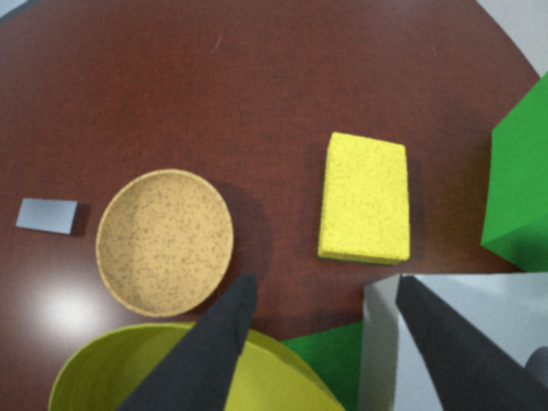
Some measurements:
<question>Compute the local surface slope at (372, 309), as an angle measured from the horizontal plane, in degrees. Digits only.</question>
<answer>90</answer>
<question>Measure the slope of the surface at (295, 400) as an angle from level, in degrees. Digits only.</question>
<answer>0</answer>
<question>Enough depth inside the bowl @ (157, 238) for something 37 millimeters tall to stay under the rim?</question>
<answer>no</answer>
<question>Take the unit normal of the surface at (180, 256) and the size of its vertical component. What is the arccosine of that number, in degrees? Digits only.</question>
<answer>0</answer>
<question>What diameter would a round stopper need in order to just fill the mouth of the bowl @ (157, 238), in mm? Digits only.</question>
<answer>104</answer>
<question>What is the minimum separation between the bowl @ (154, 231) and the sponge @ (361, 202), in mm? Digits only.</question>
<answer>61</answer>
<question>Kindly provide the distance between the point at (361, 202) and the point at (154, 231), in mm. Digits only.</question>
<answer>163</answer>
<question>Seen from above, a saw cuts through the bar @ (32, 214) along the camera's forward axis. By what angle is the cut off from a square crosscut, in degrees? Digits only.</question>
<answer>3</answer>
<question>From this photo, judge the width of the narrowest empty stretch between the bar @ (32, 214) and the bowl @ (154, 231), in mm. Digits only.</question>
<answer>48</answer>
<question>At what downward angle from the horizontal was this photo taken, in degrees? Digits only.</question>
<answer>68</answer>
